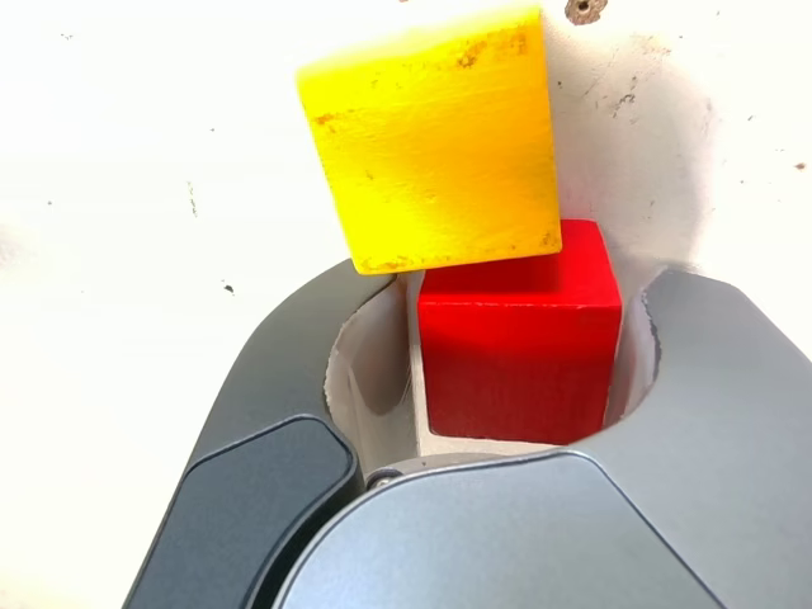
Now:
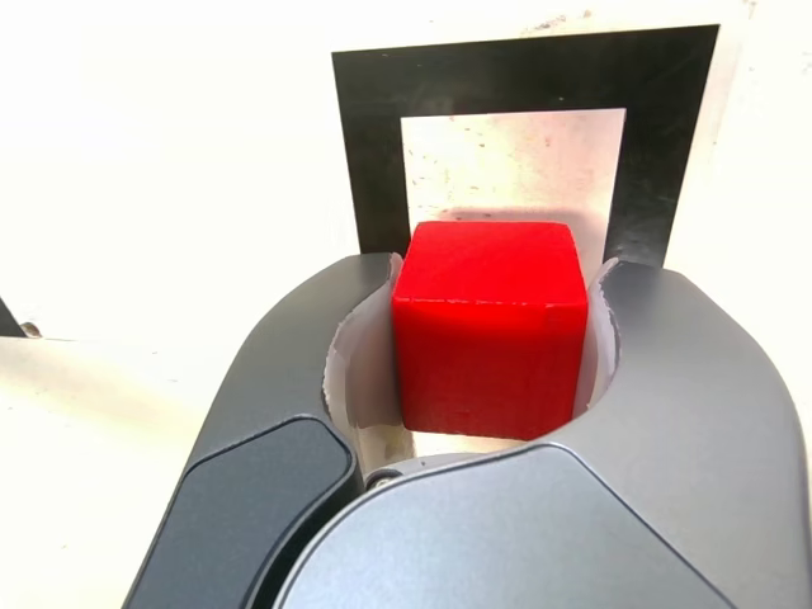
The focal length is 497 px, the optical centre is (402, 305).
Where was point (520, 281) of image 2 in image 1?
moved
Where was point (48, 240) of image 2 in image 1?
out of view
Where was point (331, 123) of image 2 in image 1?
out of view
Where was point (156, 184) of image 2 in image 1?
out of view
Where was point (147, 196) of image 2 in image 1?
out of view
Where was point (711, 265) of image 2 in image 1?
out of view
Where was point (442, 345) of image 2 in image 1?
moved
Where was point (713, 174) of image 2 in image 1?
out of view
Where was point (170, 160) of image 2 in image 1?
out of view
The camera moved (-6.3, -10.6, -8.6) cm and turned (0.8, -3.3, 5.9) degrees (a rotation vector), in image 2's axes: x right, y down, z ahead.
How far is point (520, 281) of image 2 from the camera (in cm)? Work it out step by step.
Match in image 1: it moved, so can't triangulate
Estimated depth: about 10.7 cm
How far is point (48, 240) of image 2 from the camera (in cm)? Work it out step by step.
Match in image 1: out of view, so can't triangulate
Estimated depth: about 19.5 cm
